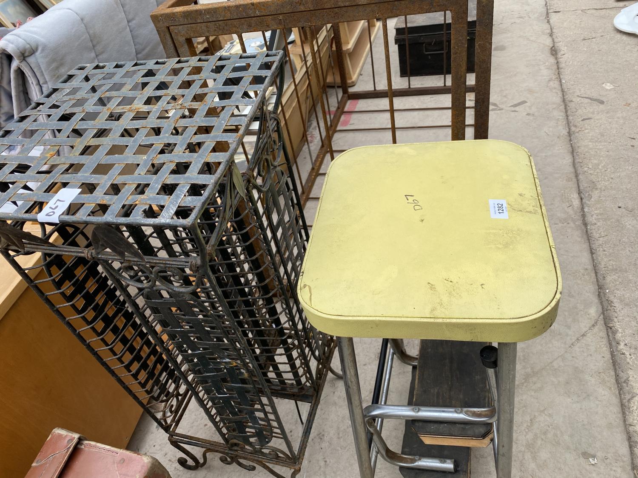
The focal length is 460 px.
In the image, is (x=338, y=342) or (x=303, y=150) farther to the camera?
(x=303, y=150)

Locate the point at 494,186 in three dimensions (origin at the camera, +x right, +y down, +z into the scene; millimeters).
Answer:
(375, -112, 990)

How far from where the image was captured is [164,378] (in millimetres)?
1500

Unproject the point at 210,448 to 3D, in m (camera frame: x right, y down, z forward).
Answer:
(-0.35, 0.68, 1.51)

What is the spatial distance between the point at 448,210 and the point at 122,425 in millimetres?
1460

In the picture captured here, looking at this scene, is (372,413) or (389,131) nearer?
(372,413)

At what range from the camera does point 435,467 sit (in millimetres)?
1359

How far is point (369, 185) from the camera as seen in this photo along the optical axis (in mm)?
1073

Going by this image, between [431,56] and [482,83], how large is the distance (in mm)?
2421

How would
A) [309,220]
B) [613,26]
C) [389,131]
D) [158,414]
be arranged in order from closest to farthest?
[158,414] → [309,220] → [389,131] → [613,26]

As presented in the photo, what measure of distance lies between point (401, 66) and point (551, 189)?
166cm

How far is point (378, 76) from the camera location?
3.71 metres

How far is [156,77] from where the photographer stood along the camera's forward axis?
3.58 ft

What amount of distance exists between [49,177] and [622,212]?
94.2 inches

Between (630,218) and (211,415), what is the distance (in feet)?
6.78

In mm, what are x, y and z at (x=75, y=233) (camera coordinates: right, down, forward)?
(-612, -15, 1168)

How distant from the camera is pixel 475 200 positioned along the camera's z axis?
3.16ft

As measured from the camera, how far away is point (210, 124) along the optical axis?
0.92 m

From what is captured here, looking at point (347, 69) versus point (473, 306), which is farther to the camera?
point (347, 69)

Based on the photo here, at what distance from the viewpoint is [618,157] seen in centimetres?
253

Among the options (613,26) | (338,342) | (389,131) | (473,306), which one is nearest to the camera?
(473,306)

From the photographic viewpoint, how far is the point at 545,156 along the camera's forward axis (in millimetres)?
2658

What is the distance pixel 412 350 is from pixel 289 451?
0.72 m
